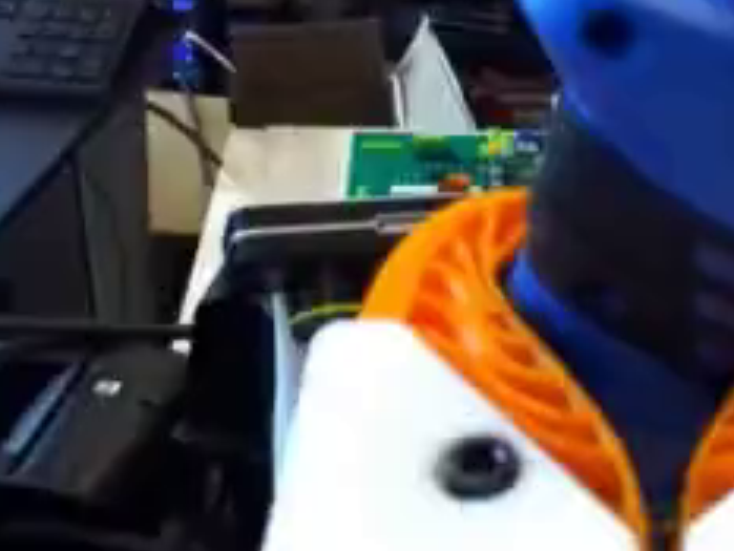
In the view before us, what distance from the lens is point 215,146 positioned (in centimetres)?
101.6

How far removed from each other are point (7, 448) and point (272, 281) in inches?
4.35

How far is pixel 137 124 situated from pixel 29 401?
0.60 metres

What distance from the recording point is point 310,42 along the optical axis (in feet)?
3.48

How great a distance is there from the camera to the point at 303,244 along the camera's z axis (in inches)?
12.16

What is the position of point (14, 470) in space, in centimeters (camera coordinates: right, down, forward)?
(-9.7, 5.4, 36.7)

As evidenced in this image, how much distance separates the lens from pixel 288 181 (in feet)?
2.66

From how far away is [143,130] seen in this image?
994mm

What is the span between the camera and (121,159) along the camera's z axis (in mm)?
946

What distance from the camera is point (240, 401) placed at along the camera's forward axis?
361mm

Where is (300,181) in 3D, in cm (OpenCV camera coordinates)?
(-4.3, -6.5, 81.0)

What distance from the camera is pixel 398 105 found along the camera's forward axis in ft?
3.42

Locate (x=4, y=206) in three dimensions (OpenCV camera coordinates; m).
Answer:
(-0.221, -0.046, 0.792)

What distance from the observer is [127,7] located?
92.7 cm
